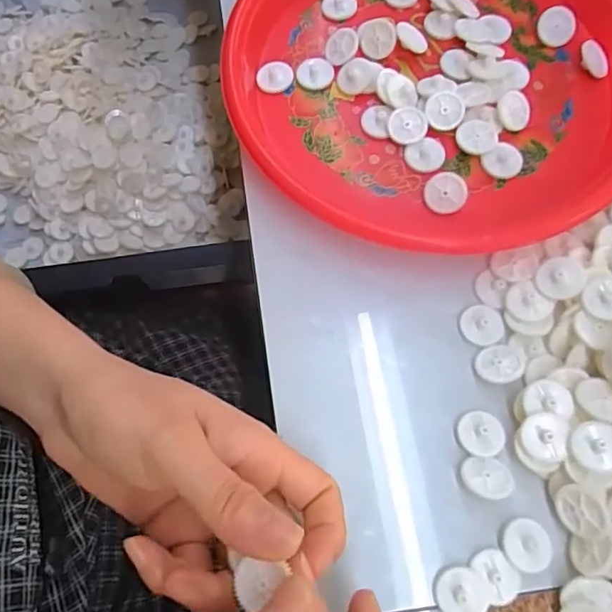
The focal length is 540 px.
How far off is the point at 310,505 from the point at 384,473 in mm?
50

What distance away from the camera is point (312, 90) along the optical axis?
1.046ft

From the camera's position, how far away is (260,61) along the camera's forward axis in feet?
1.068

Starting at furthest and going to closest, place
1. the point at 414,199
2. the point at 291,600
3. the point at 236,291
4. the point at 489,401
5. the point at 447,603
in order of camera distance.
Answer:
1. the point at 236,291
2. the point at 414,199
3. the point at 489,401
4. the point at 447,603
5. the point at 291,600

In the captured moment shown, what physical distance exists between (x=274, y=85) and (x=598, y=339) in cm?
22.2

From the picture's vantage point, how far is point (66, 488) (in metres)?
0.284

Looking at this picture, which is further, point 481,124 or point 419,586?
point 481,124

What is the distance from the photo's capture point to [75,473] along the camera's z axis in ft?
0.758

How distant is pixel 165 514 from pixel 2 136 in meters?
0.458

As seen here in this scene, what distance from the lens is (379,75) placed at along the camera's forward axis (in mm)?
307

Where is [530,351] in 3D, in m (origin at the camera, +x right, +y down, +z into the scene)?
(0.109, 0.022, 0.270)

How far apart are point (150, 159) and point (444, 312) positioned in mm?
322

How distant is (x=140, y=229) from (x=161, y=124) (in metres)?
0.099

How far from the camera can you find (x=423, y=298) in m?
0.281

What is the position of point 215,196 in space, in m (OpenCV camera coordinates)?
(-0.087, -0.105, 0.510)

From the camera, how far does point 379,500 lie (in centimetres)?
25.6

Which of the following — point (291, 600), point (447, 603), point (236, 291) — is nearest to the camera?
point (291, 600)

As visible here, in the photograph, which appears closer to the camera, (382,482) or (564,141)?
(382,482)

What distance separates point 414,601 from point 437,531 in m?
0.030

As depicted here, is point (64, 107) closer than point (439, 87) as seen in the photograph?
No

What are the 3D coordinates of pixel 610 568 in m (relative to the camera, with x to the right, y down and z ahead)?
(0.125, 0.108, 0.236)

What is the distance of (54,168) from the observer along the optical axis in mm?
489

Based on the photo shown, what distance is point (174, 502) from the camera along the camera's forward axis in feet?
0.757
